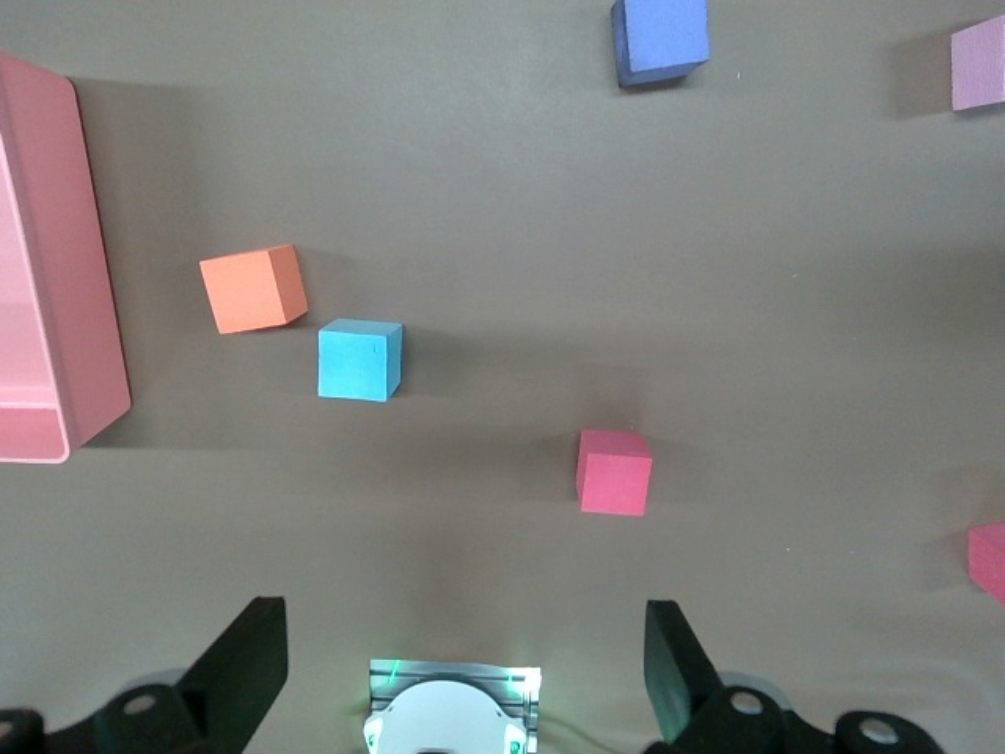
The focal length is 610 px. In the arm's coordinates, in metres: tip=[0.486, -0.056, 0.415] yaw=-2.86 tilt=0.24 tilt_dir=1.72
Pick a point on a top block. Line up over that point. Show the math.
Top block: pixel (661, 35)
Going straight down, the gripper lands at: (510, 302)
Error right in the picture ≈ 0.117 m
Error up in the picture ≈ 0.209 m
Picture right, in the arm's axes = (cos(yaw), sin(yaw)) = (cos(-2.86), sin(-2.86)) = (-0.961, -0.278)
Picture up, in the arm's axes = (-sin(yaw), cos(yaw)) = (0.278, -0.961)
Move = error right * picture right + error up * picture up = 0.117 * (-0.961, -0.278) + 0.209 * (0.278, -0.961) = (-0.054, -0.233) m
Target = tip + move = (0.486, -0.056) + (-0.054, -0.233) = (0.432, -0.289) m
Distance to move = sqrt((-0.054)^2 + (-0.233)^2) = 0.239 m
Lined up before the move (within 0.02 m)? 0.239 >= 0.02, so no
